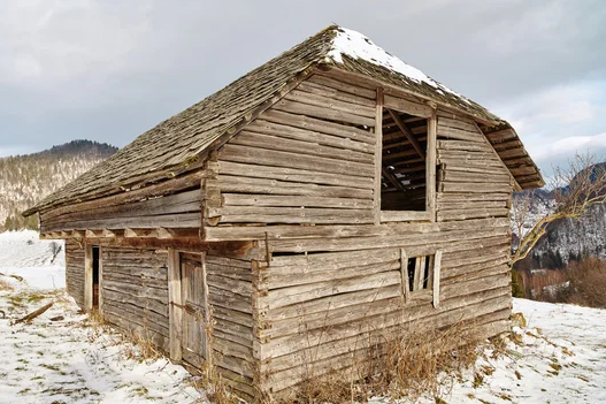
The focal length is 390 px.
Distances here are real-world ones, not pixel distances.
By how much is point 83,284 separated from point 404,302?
10.1 meters

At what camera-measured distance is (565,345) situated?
10.5 meters

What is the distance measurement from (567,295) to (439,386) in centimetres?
5217

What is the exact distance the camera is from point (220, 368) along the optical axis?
20.1 ft

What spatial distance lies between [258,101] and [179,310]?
14.0ft

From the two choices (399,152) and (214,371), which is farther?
(399,152)

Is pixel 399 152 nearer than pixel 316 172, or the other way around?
pixel 316 172

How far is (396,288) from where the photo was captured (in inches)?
289

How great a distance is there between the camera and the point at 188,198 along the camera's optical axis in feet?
18.2

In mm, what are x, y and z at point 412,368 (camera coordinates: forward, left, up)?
(6529, -1816, -2779)

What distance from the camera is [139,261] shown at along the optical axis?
8583mm

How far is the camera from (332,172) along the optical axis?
6450 mm

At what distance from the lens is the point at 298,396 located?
578cm

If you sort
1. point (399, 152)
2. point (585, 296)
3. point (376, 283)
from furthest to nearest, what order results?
point (585, 296)
point (399, 152)
point (376, 283)

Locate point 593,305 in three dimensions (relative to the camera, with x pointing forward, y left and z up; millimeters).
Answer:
(37778, -27472, -9790)

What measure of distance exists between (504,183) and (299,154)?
639 centimetres

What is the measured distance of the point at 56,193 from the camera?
13158mm

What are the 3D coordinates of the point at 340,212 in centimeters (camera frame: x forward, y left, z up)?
(652, -63, -17)

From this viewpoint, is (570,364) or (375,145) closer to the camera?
(375,145)

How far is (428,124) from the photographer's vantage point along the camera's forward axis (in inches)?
318

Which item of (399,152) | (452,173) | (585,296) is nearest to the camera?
(452,173)

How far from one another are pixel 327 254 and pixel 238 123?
2.54 metres

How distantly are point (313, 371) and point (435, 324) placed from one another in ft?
10.8
